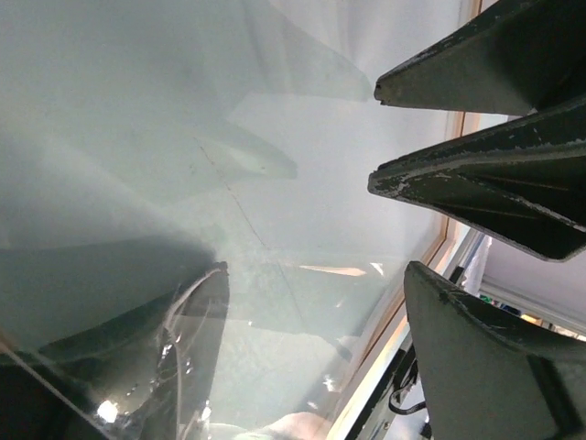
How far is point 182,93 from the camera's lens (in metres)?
0.113

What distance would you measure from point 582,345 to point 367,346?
0.823ft

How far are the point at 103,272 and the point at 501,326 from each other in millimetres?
102

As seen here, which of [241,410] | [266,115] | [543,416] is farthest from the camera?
[241,410]

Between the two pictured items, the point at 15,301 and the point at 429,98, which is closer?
the point at 15,301

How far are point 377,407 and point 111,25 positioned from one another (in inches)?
17.73

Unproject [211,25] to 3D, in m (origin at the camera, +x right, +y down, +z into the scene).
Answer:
(-0.023, -0.055, 0.113)

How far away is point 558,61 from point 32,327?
0.647ft

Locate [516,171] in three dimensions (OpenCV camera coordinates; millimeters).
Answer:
(76, -16, 128)

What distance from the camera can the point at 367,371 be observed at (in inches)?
11.64

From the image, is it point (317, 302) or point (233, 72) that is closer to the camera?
point (233, 72)

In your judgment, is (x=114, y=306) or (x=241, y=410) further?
(x=241, y=410)

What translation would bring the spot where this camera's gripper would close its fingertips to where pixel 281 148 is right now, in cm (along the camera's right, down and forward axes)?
(-1.2, -4.7, 0.7)

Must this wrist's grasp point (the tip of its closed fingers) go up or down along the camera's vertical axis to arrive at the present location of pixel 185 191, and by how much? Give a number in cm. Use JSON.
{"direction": "up", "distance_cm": 2.8}

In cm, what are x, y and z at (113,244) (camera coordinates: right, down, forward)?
(-4.9, 0.7, 11.2)

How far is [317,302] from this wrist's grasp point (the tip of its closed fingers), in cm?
8.3

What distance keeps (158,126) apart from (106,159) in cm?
1.7

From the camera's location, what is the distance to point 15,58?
0.267ft

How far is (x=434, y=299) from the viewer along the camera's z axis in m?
0.107

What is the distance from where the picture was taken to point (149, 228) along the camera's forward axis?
120mm

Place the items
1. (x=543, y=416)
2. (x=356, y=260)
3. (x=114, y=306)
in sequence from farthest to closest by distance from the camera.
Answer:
(x=356, y=260)
(x=114, y=306)
(x=543, y=416)

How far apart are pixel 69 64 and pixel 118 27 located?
1.5 cm

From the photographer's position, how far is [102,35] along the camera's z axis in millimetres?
92

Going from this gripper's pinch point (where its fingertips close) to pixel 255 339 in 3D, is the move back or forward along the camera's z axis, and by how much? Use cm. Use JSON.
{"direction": "forward", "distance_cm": 3.8}

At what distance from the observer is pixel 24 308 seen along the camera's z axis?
0.324ft

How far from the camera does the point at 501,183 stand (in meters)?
0.132

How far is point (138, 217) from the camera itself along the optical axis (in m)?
0.116
